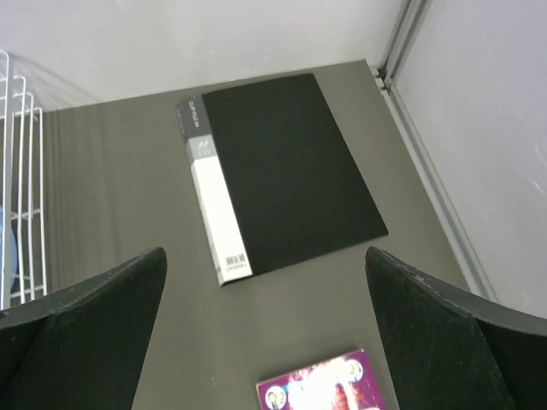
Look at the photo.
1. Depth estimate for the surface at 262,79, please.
58.7 centimeters.
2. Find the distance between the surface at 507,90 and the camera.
38.8 centimeters.
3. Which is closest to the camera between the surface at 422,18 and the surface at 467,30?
The surface at 467,30.
